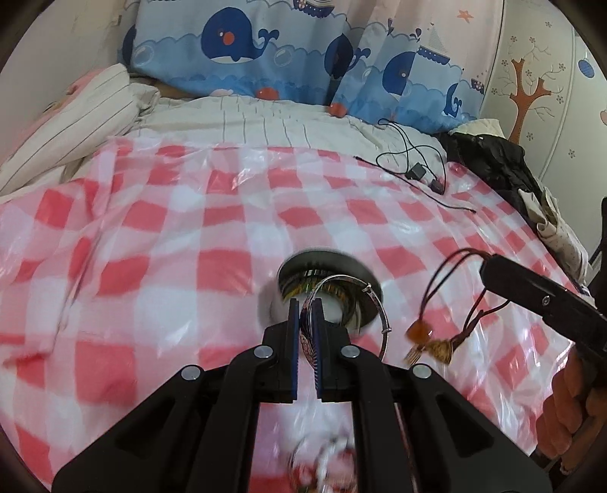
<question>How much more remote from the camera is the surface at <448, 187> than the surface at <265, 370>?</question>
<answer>About 21.2 inches</answer>
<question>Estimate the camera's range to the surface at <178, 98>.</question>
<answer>About 23.5 inches</answer>
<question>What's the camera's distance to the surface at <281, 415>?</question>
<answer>About 5.4 inches</answer>
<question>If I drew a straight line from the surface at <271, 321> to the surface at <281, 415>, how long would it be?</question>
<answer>About 3.6 inches</answer>
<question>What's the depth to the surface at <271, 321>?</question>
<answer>About 8.2 inches</answer>
